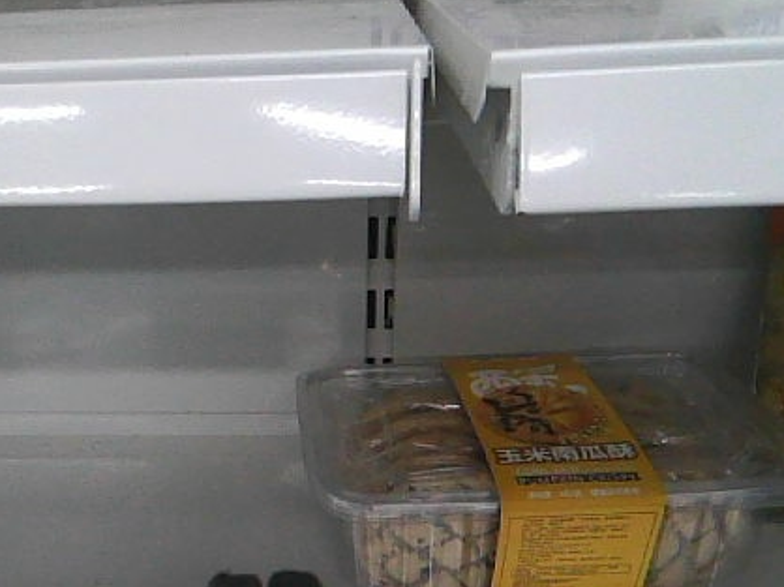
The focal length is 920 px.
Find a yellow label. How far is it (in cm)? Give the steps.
Position in the image: (544, 484)
Endpoints: (500, 495), (656, 472)
Size in pixels = sqrt((656 - 500)^2 + (495 - 472)^2) = 158 px
Physical size ≈ 7.1 cm
Distance = focal length * physical size / size in pixels = 920 * 7.1 / 158 = 41.3 cm
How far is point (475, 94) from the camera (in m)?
0.207
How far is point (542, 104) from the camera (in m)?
0.188
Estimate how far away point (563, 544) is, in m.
0.416
